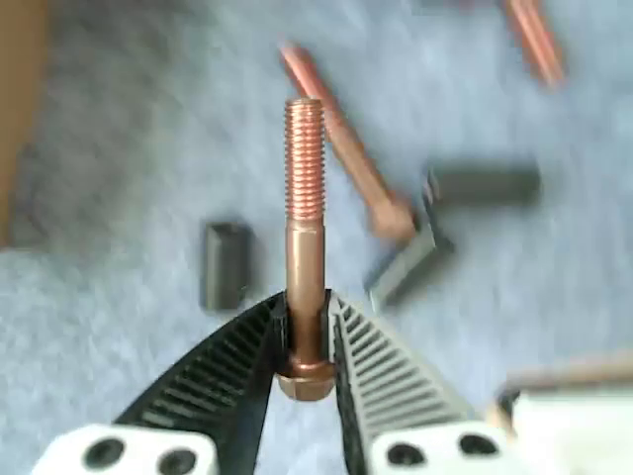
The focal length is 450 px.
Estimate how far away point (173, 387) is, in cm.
8.9
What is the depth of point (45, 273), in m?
0.183
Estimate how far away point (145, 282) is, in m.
0.182
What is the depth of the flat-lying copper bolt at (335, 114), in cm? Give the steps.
Real size ≈ 7.4 cm
Edge pixels: (298, 46), (403, 241)
Apparent size = √((403 - 298)² + (241 - 46)²) = 221 px
Distance from the camera = focal length × real size / apparent size = 450 × 7.4 / 221 = 15.1 cm
